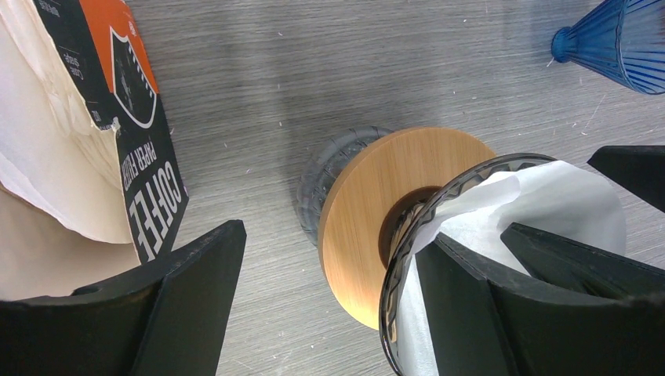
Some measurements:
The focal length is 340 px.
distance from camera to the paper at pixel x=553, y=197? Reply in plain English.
The distance between the lens and the paper at pixel x=553, y=197 is 5.5 inches.
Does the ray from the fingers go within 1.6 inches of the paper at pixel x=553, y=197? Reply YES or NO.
NO
